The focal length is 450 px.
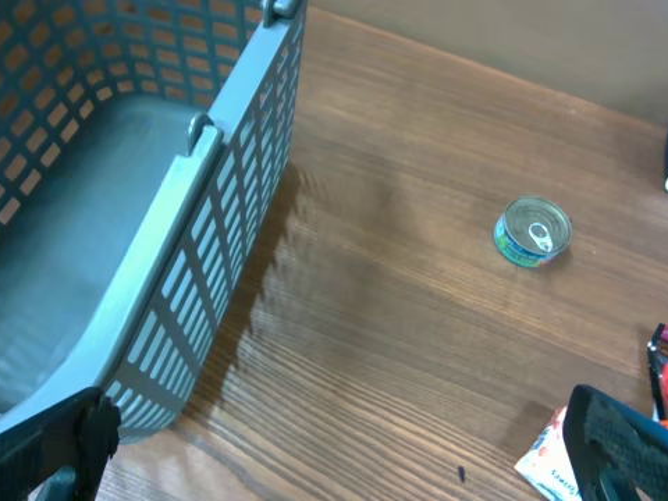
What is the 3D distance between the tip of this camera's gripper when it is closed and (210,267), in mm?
226

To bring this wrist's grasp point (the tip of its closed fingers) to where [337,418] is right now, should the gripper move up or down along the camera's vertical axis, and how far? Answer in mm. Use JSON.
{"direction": "down", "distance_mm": 119}

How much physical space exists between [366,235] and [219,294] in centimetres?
20.3

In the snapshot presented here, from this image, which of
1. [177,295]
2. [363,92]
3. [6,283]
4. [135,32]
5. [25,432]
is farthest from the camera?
[363,92]

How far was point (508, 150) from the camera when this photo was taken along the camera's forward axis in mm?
578

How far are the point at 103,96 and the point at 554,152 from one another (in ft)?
1.828

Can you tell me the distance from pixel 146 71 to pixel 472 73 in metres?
0.438

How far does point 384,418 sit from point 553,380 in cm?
17.2

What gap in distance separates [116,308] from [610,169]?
61.3 cm

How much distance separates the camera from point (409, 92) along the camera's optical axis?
62.0 centimetres

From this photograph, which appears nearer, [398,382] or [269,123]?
[269,123]

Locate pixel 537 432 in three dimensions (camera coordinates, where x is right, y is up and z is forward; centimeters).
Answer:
(18.9, -16.9, 41.2)

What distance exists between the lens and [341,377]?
42.8 cm

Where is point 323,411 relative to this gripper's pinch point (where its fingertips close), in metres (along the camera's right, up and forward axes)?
(-0.010, -0.113, 0.317)

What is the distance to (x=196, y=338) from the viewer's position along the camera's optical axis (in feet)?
1.082

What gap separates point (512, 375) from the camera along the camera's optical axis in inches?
17.21

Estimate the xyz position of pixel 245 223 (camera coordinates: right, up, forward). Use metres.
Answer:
(-0.073, 0.022, 0.377)

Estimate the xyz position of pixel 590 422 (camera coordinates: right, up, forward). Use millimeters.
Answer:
(49, -33, 84)

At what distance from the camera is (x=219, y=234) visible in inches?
11.73

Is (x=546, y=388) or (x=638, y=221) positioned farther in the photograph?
(x=638, y=221)

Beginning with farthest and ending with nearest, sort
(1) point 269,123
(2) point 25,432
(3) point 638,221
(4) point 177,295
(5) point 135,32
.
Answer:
(3) point 638,221 → (5) point 135,32 → (1) point 269,123 → (4) point 177,295 → (2) point 25,432

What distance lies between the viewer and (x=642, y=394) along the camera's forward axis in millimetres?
435

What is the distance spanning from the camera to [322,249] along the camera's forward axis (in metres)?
0.493

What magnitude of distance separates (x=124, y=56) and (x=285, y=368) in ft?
1.239

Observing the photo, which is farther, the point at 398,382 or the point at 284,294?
the point at 284,294

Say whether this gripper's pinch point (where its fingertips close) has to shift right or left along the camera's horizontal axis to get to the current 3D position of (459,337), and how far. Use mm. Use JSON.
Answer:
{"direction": "right", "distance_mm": 127}

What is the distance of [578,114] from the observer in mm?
618
